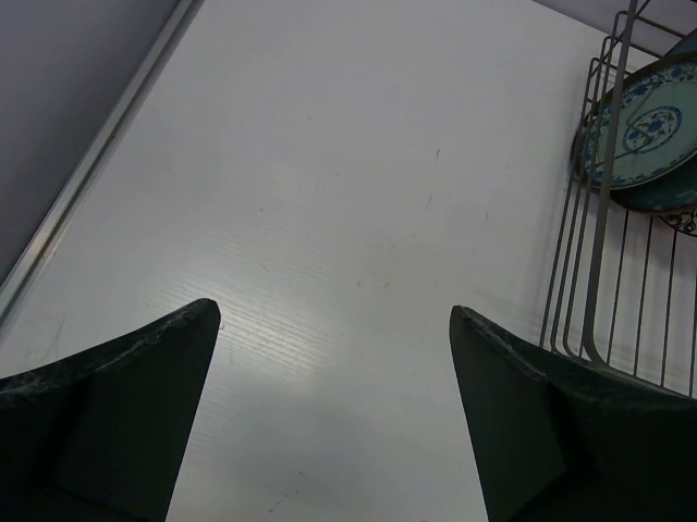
How far is the surface at <315, 263> located from the surface at <48, 199>?
A: 18.0 inches
B: 32.4 inches
C: 10.0 inches
=> C: 10.0 inches
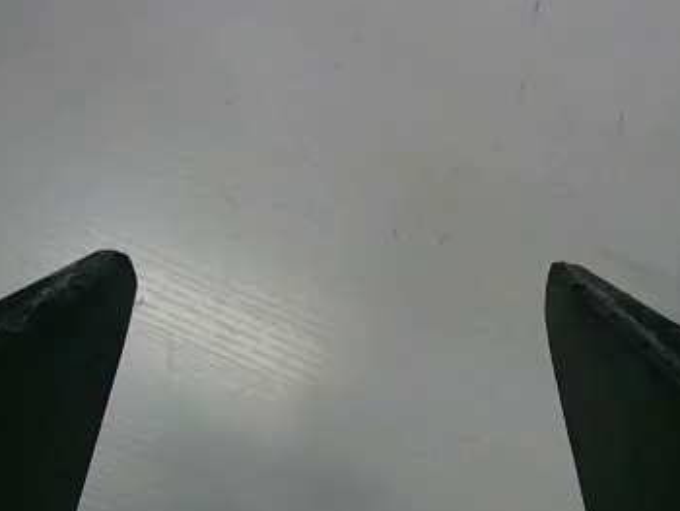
How far is the surface at <47, 35> located from the surface at <309, 410>?
A: 42.7 inches
B: 9.6 inches
C: 20.2 inches
=> B: 9.6 inches
